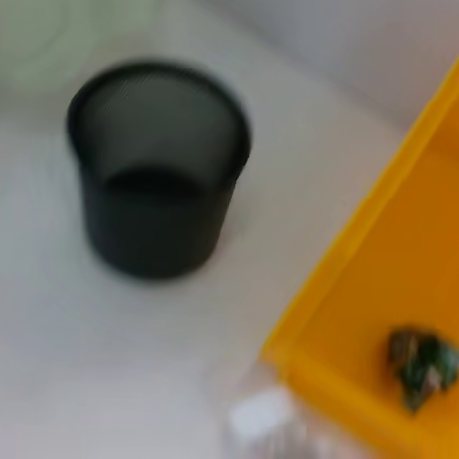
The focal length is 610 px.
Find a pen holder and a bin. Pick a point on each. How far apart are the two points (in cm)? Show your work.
Pen holder: at (159, 164), depth: about 37.3 cm
Bin: at (454, 225), depth: about 40.3 cm
Gap across the image: about 19.3 cm
Depth gap = 40.3 - 37.3 = 3.0 cm
Distance = sqrt(gap across the image^2 + depth gap^2) = sqrt(19.3^2 + 3.0^2) = 19.5 cm
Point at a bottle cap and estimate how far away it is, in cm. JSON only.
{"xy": [260, 419], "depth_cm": 32.0}
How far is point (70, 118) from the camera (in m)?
0.277
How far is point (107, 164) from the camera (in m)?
0.352
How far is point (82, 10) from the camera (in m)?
0.443
